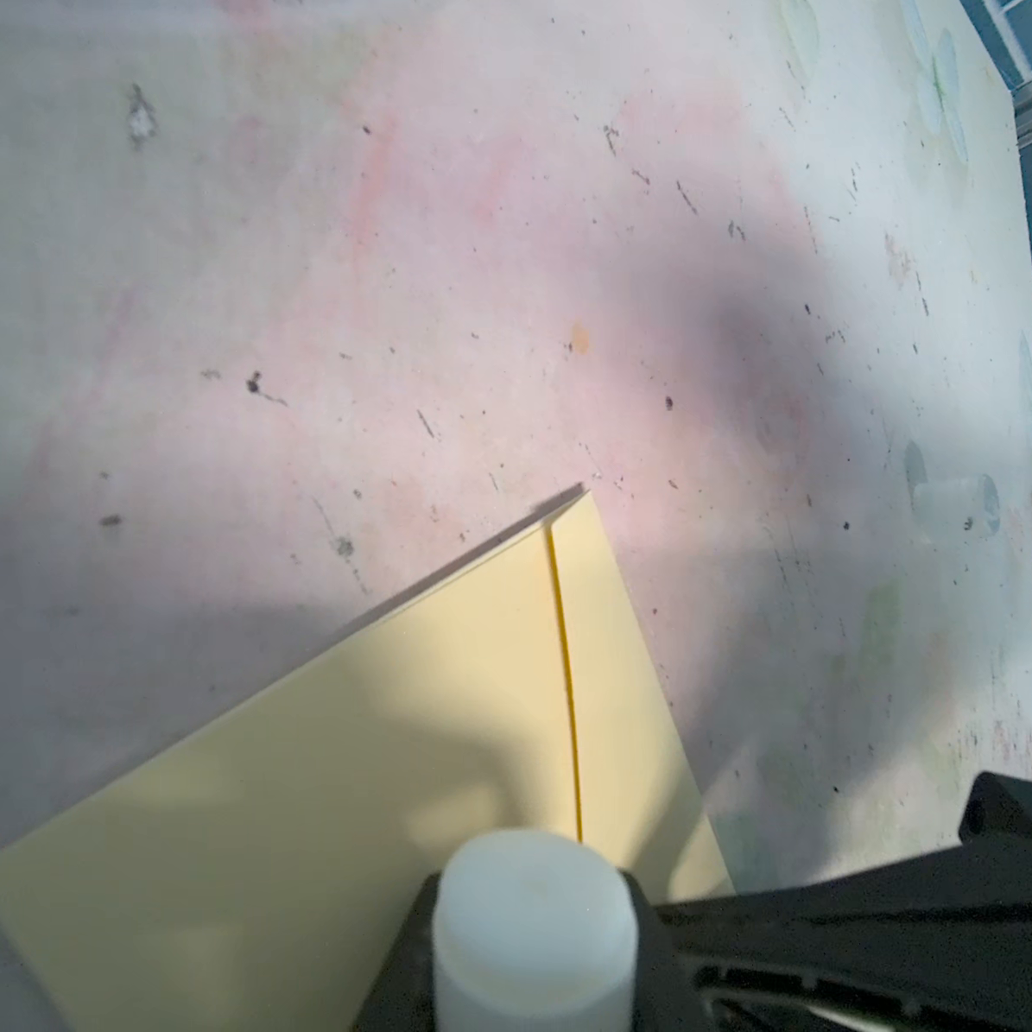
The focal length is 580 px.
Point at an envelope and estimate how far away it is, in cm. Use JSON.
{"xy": [211, 896], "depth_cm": 7.9}
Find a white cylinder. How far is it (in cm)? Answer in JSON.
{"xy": [533, 918], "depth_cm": 6.2}
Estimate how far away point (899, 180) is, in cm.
28.2
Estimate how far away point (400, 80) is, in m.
0.110
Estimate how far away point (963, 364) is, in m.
0.320
